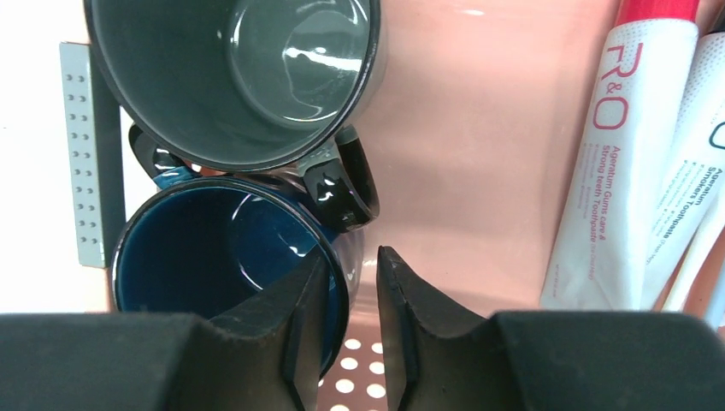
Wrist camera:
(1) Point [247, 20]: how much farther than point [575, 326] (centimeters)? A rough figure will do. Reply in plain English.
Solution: It's 15 centimeters farther away.
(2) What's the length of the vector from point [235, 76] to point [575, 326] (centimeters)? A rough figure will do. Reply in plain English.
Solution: Looks like 19 centimeters.
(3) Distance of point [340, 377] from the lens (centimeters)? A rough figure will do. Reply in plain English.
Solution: Roughly 18 centimeters from the viewpoint.
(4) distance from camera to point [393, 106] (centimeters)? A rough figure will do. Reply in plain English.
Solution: Roughly 19 centimeters.
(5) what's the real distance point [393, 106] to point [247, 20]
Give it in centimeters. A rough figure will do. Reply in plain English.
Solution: I'd say 8 centimeters.
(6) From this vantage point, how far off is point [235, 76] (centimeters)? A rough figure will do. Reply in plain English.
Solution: Looks like 18 centimeters.
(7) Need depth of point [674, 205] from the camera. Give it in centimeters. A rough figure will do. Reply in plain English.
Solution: The camera is 17 centimeters from point [674, 205].
